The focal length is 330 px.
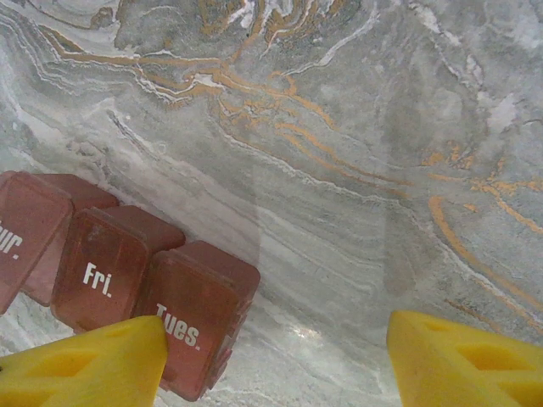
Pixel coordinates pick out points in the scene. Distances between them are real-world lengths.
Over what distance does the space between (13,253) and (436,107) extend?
128 mm

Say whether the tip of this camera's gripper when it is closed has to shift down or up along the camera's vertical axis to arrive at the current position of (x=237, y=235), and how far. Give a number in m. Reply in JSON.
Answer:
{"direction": "up", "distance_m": 0.025}

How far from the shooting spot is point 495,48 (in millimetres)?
84

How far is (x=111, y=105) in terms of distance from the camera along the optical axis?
0.385 feet

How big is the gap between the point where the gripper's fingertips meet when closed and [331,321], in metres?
0.020

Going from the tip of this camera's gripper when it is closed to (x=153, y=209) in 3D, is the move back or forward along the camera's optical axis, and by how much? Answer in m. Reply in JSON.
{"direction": "forward", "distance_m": 0.024}

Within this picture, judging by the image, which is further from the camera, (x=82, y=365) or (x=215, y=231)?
(x=215, y=231)

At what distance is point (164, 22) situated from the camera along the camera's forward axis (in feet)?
0.356

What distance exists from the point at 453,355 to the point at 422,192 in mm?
43

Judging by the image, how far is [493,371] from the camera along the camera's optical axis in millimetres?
60

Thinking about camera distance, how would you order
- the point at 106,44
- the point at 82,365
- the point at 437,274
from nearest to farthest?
1. the point at 82,365
2. the point at 437,274
3. the point at 106,44

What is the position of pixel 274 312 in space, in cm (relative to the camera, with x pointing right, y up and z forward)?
(0.1, -3.6, 10.8)

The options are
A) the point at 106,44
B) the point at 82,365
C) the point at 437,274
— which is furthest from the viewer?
the point at 106,44

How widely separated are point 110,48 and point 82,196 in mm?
54

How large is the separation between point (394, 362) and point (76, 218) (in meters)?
0.099

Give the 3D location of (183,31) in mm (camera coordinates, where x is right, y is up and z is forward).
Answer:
(-29, 56, 107)

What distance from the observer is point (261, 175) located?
105 mm

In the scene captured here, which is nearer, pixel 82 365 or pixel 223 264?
pixel 82 365

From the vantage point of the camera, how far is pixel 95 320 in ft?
0.326

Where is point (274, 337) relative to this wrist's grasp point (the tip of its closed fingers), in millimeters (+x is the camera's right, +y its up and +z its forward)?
(0, -9, 16)

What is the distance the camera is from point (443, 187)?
9.1 centimetres

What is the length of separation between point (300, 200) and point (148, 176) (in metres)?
0.054

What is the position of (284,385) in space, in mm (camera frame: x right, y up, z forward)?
(4, -61, 110)

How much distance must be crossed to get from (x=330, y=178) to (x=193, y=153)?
46mm

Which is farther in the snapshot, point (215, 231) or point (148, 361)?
point (215, 231)

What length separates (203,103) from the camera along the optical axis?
0.108 metres

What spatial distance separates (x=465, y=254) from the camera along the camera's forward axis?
0.091 metres
